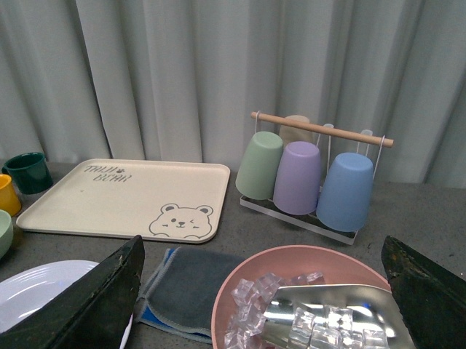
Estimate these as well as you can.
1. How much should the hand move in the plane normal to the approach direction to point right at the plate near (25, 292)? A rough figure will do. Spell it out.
left: thirty centimetres; down: twenty-seven centimetres
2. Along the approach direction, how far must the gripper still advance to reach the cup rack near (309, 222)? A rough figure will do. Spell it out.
thirty-four centimetres
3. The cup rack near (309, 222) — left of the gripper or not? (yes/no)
no
